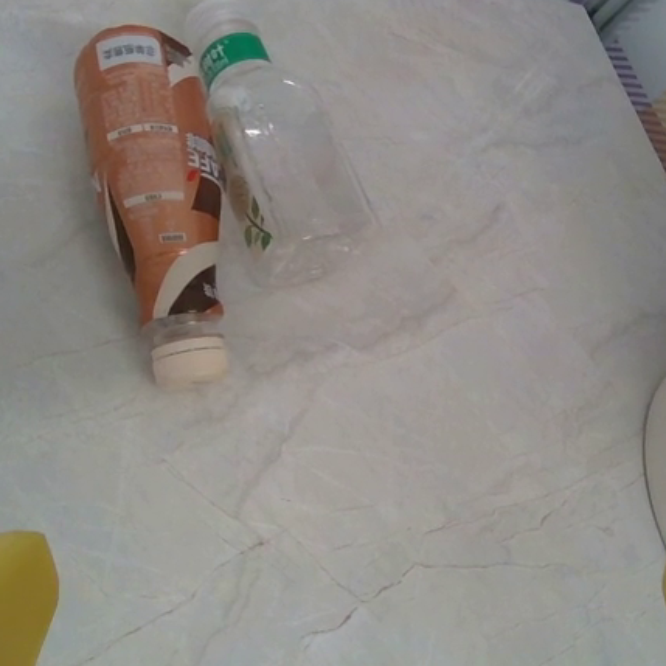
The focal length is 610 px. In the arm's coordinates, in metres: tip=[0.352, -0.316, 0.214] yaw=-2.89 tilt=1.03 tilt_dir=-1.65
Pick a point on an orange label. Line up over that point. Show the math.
Orange label: pixel (154, 191)
Spot straight below the gripper: (130, 619)
Error right in the image ≈ -0.026 m (measured parallel to the ground, though from here the point appears right of the landing spot)
Error up in the image ≈ 0.165 m
Image right, in the arm's axes = (cos(yaw), sin(yaw)) = (cos(-2.89), sin(-2.89)) = (-0.969, -0.249)
Image up, in the arm's axes = (-sin(yaw), cos(yaw)) = (0.249, -0.969)
Move = error right × image right + error up × image up = -0.026 × (-0.969, -0.249) + 0.165 × (0.249, -0.969) = (0.066, -0.153) m
Target = tip + move = (0.352, -0.316) + (0.066, -0.153) = (0.418, -0.469) m
Length of the move = √(0.066² + (-0.153)²) = 0.167 m
Lined up to begin with (within 0.02 m)? 0.167 ≥ 0.02, so no
